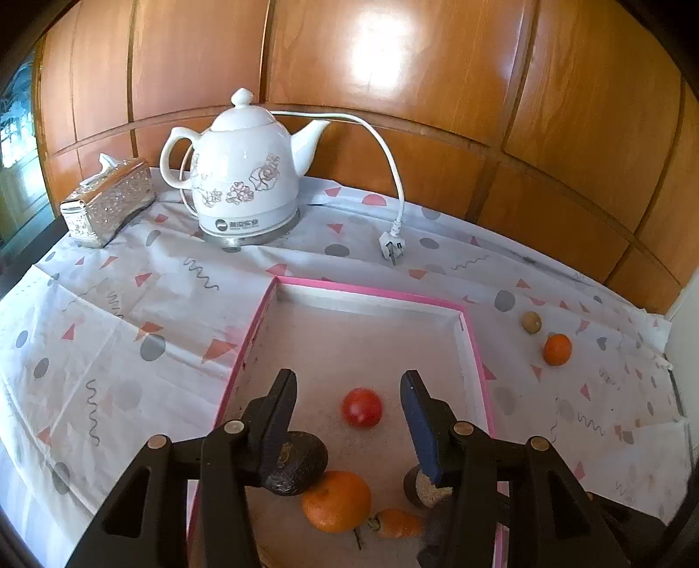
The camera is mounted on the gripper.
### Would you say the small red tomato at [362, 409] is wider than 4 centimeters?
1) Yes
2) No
2) No

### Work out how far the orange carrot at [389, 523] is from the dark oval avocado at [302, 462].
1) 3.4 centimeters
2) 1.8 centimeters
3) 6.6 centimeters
3) 6.6 centimeters

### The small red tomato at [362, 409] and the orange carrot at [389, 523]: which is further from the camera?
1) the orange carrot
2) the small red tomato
2) the small red tomato

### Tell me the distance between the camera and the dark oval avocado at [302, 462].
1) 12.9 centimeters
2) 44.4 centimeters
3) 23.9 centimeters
1) 12.9 centimeters

